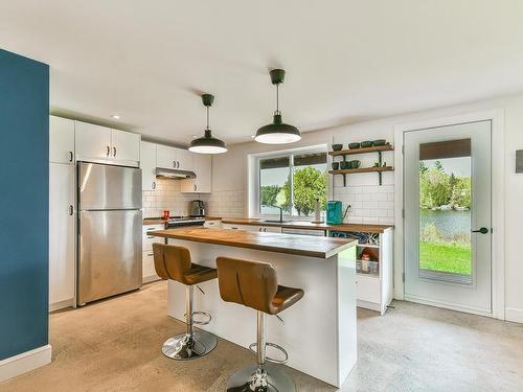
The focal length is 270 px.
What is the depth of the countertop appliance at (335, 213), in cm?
368.4
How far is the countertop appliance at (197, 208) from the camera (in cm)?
544.5
